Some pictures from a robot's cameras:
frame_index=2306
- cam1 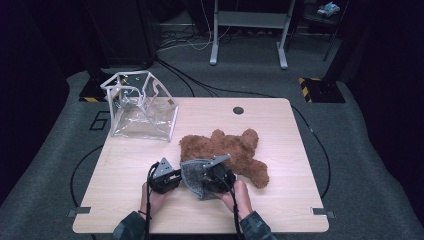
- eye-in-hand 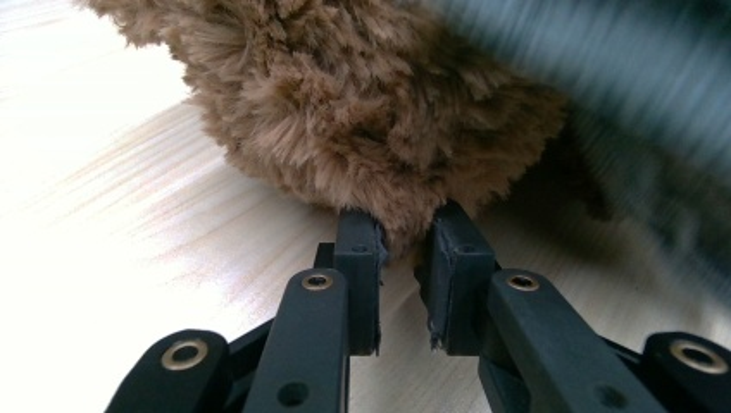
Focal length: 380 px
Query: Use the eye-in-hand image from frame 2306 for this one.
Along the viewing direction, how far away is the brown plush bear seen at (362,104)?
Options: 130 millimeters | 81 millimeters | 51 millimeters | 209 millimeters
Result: 81 millimeters
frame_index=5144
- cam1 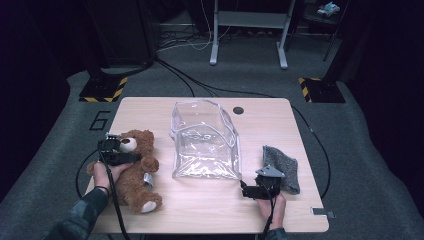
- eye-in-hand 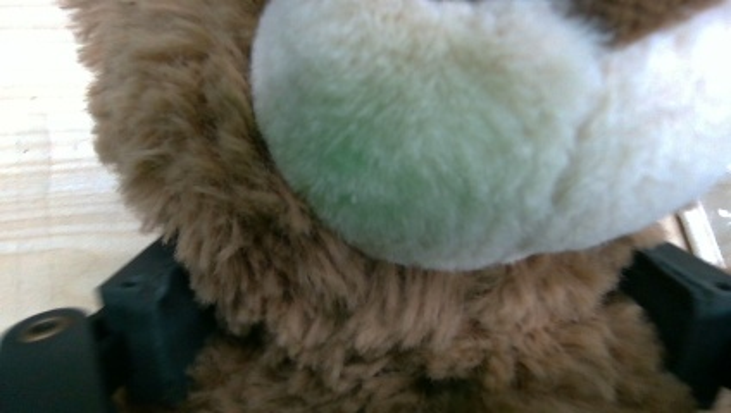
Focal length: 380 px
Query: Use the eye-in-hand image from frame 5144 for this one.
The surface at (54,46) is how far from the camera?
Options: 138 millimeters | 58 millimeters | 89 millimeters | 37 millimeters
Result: 138 millimeters
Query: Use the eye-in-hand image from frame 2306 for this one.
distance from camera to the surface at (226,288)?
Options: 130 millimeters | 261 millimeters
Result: 130 millimeters
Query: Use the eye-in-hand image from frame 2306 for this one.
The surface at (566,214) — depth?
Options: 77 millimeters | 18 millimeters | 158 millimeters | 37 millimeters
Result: 158 millimeters
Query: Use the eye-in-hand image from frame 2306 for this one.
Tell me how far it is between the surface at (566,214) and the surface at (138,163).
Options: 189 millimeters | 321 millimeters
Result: 189 millimeters
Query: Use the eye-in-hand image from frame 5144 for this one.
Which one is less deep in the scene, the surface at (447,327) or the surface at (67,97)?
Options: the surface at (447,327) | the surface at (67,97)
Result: the surface at (447,327)
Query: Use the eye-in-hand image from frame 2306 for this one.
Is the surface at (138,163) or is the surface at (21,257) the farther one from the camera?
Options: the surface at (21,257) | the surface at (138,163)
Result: the surface at (138,163)
